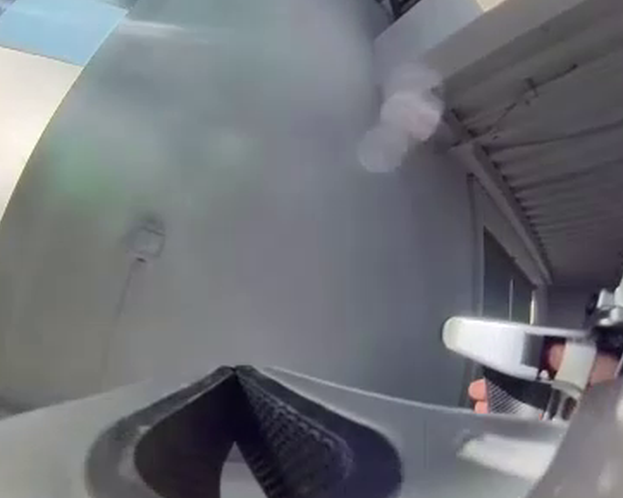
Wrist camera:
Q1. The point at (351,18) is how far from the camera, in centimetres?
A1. about 138.0 cm

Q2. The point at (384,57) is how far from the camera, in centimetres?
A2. about 131.6 cm

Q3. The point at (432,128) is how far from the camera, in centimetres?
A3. about 163.5 cm

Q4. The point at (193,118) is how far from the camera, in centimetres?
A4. about 67.5 cm

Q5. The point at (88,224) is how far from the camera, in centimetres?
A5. about 47.3 cm

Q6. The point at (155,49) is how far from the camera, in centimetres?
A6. about 60.6 cm

